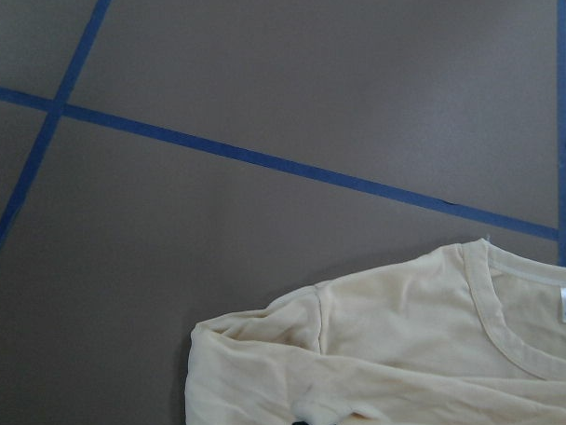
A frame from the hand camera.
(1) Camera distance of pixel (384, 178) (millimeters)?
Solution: 335 millimeters
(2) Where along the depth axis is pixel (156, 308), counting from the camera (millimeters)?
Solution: 286 millimeters
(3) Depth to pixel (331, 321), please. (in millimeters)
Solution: 291 millimeters
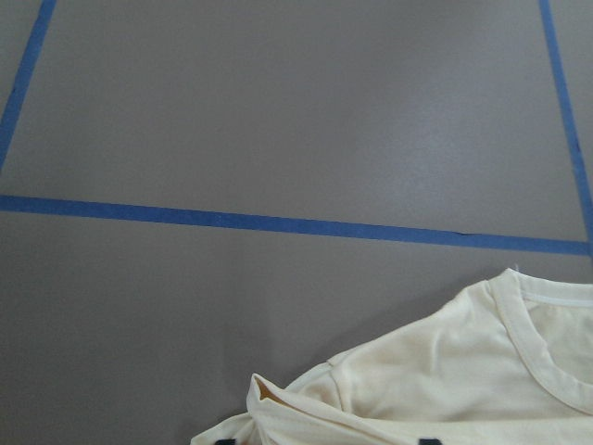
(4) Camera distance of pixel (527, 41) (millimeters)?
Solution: 354 millimeters
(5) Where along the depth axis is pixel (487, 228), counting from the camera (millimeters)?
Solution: 291 millimeters
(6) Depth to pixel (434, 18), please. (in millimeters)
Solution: 351 millimeters
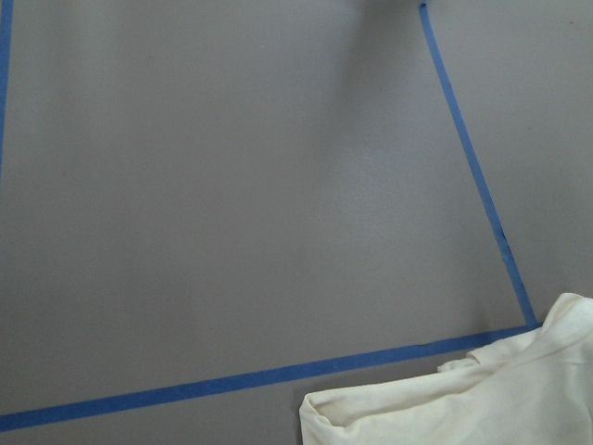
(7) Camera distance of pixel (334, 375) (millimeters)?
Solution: 309 millimeters
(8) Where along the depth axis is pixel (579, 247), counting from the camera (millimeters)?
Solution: 379 millimeters
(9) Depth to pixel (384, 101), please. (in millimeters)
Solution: 406 millimeters
